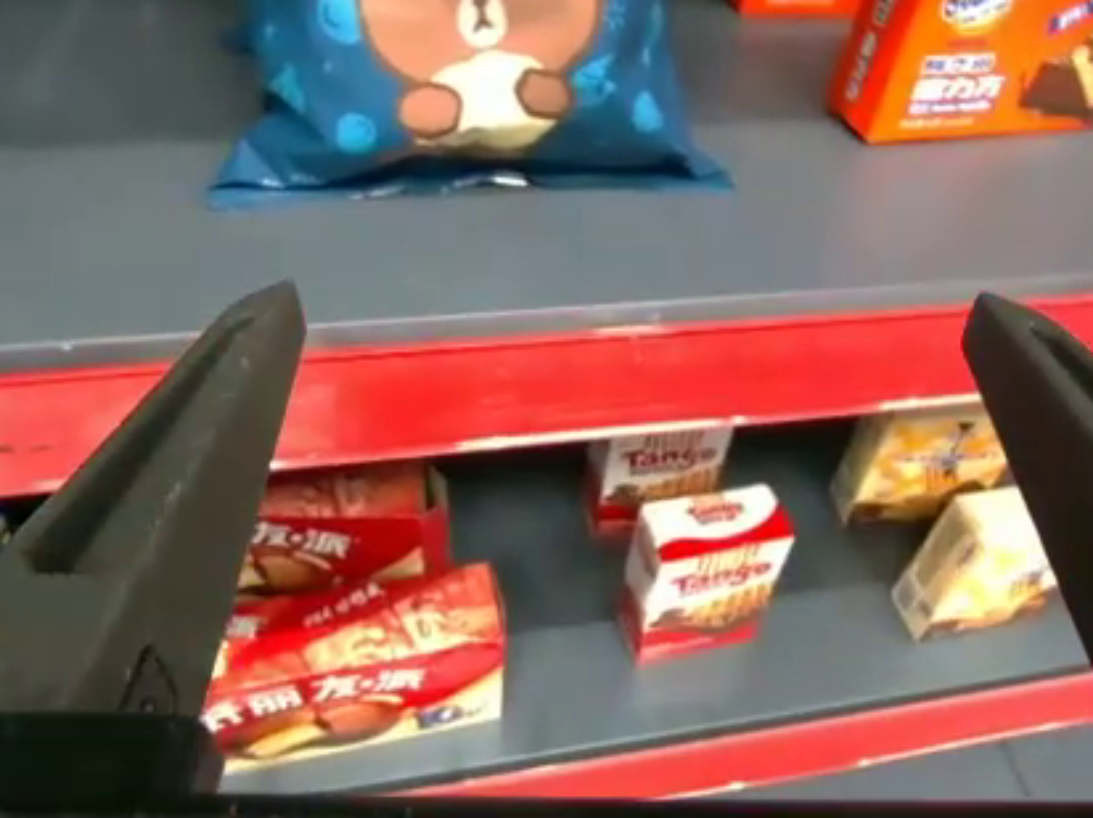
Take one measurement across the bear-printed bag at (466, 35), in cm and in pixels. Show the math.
True size ~ 16.1 cm
Edges: (250, 35), (665, 35)
Size in the image = 665 - 250 = 415 px
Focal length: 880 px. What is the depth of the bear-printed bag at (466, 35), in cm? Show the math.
Distance = focal length * true size / size in the image = 880 * 16.1 / 415 = 34.1 cm
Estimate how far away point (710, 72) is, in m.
0.475
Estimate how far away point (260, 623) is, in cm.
54.6
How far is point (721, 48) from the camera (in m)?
0.499
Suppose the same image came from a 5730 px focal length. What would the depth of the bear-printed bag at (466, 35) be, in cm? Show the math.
Distance = focal length * true size / size in the image = 5730 * 16.1 / 415 = 222.3 cm
